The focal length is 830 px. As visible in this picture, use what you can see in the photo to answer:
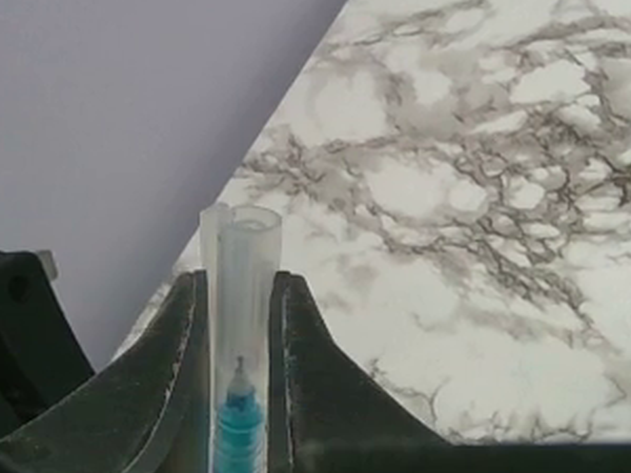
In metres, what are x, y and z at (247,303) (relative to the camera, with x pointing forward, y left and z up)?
(0.141, 0.012, -0.011)

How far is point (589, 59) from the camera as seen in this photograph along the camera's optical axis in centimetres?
57.9

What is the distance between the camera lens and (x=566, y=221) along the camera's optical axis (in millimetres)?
513

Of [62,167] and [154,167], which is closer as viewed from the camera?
[62,167]

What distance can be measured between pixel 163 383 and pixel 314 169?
0.592m

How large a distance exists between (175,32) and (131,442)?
0.676 meters

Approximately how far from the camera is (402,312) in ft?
1.791

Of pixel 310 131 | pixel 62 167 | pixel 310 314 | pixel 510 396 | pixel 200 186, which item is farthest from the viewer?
pixel 200 186

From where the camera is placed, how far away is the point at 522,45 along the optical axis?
62.5 cm

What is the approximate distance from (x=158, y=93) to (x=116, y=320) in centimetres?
20.4

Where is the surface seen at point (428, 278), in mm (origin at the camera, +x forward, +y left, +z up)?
(549, -73, -27)

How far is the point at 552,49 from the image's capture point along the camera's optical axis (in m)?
0.606

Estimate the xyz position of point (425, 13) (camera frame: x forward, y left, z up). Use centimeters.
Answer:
(71.9, -9.6, 19.5)

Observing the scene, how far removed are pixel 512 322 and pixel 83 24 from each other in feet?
1.348

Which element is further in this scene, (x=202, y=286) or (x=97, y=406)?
(x=202, y=286)

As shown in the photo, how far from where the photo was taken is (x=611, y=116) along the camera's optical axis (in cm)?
54.0

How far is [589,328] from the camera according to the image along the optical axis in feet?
1.524

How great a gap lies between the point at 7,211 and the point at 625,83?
466 mm

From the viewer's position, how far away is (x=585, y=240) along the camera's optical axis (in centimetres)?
49.9

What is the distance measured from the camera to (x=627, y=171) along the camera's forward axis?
0.510 metres

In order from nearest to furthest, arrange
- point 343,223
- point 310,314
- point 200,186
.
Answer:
point 310,314 < point 343,223 < point 200,186

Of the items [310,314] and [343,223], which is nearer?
[310,314]

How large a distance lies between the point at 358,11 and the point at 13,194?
361 mm
